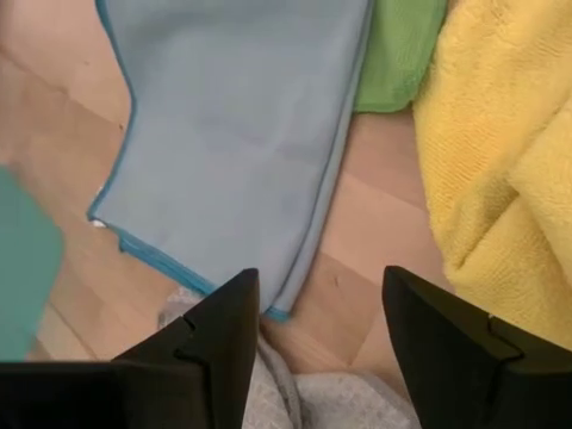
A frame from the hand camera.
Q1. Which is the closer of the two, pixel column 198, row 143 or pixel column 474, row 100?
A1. pixel column 474, row 100

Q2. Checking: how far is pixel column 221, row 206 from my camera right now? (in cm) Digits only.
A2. 25.7

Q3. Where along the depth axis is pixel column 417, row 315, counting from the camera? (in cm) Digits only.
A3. 8.4

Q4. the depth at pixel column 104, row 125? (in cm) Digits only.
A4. 33.7

